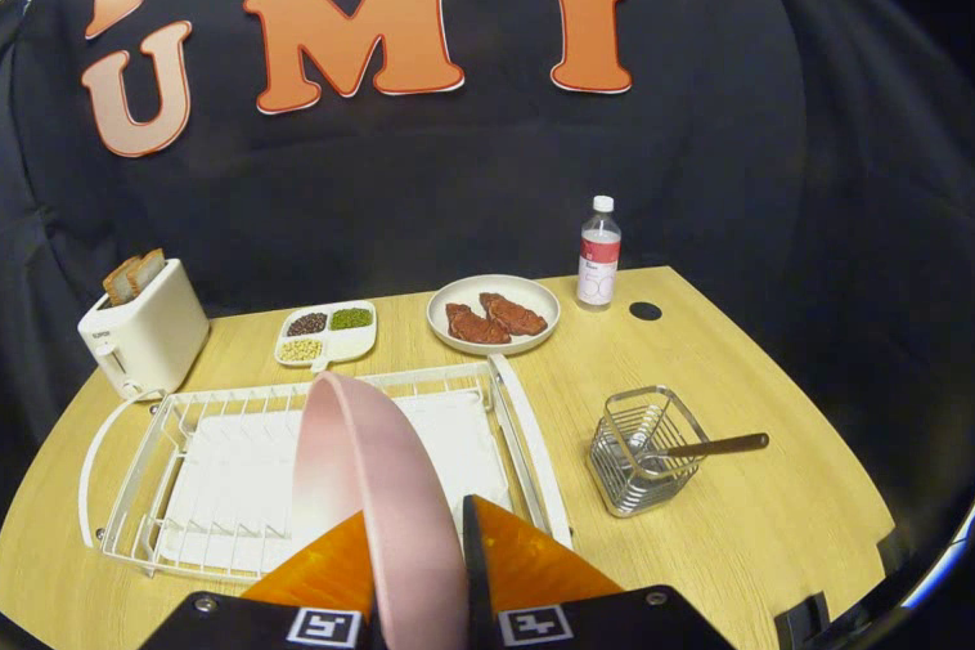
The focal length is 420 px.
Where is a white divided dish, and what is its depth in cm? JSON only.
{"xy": [326, 334], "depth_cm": 62.7}
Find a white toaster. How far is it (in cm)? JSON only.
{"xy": [145, 330], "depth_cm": 47.2}
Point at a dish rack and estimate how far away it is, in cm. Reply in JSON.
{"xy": [236, 466], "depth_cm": 40.8}
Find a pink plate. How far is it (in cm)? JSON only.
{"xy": [377, 518], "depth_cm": 8.9}
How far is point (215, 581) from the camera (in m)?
0.279
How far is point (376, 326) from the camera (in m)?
0.641
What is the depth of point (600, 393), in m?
0.468
